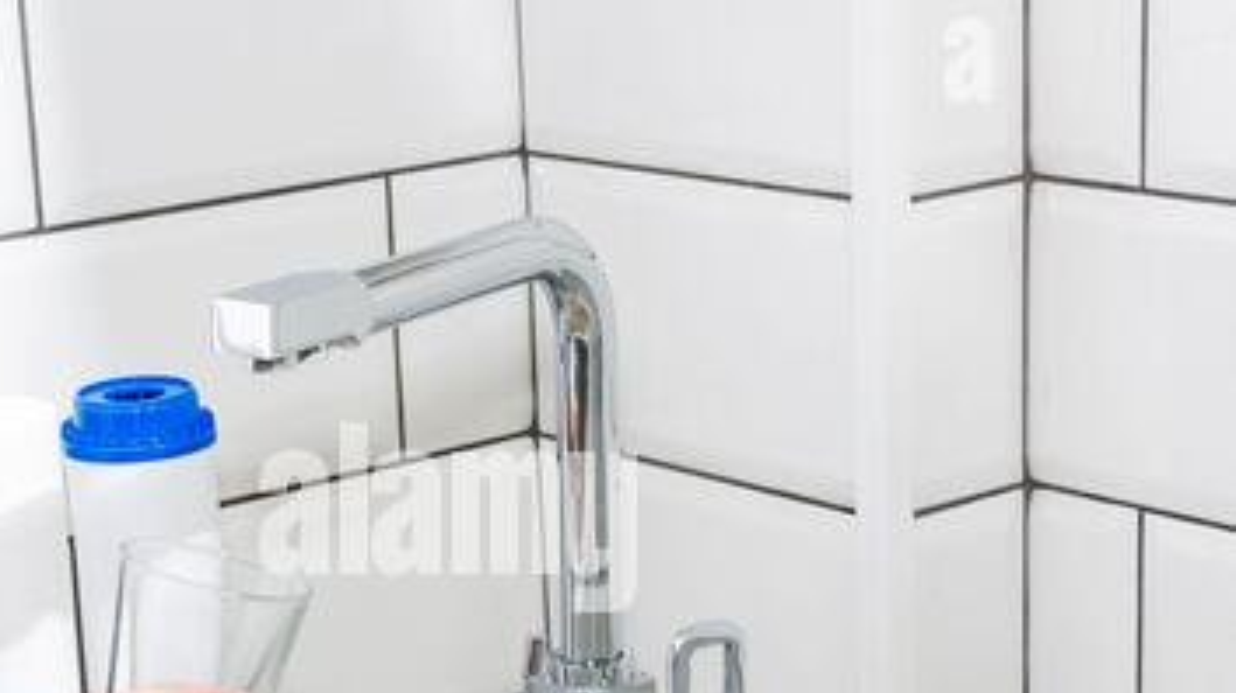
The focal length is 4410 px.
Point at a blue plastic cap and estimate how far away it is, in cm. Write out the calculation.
Position in the image: (138, 421)
Edge pixels: (61, 428), (211, 414)
Size in pixels = sqrt((211 - 61)^2 + (428 - 414)^2) = 151 px
Real size ≈ 6.8 cm
Distance from the camera = focal length * real size / size in pixels = 4410 * 6.8 / 151 = 198.6 cm
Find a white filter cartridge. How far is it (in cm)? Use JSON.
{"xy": [1, 635], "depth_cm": 197.6}
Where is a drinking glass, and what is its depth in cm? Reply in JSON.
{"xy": [173, 652], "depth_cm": 182.3}
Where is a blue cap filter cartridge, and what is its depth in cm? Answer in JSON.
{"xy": [138, 502], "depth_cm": 199.1}
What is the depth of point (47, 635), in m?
1.987
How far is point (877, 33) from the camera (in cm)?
199.9
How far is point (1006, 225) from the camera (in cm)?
208.2
